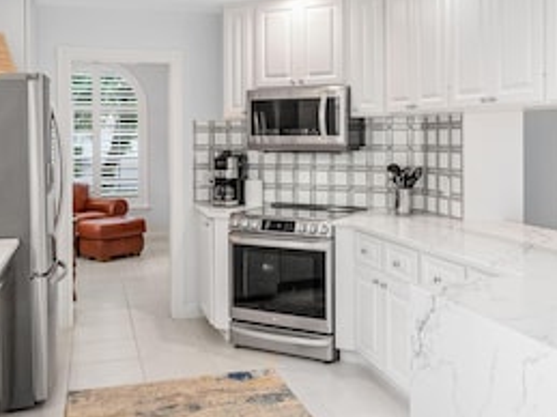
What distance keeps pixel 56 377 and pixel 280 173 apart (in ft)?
6.47

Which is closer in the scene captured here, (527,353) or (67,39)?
(527,353)

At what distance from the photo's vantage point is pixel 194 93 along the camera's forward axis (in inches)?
197

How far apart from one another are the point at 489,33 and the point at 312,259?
1730 millimetres

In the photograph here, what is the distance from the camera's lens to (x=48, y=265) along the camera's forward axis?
3558 mm

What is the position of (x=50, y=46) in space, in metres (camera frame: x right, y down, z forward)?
(-1.64, -1.18, 4.74)

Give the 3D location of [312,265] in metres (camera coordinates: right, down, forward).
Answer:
(0.21, 0.33, 4.14)

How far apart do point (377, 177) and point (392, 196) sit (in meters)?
0.26

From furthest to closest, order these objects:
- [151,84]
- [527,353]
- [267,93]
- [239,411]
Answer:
[151,84], [267,93], [239,411], [527,353]

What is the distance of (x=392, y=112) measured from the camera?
13.2 feet

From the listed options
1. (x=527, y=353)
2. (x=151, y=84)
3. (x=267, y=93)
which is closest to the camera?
(x=527, y=353)

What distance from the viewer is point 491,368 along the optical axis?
197 cm

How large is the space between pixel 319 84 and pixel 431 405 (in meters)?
2.50

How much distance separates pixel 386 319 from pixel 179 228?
6.59 feet

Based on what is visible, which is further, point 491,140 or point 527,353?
point 491,140

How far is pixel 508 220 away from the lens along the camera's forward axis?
3.82m

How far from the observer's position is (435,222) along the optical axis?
12.7ft

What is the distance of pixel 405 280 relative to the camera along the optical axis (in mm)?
3479

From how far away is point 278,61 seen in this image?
14.7 ft

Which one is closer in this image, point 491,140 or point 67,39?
point 491,140

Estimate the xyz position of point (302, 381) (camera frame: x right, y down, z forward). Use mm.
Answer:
(140, 965, 3951)

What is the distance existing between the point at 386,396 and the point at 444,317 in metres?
1.64

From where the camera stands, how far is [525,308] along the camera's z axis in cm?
205
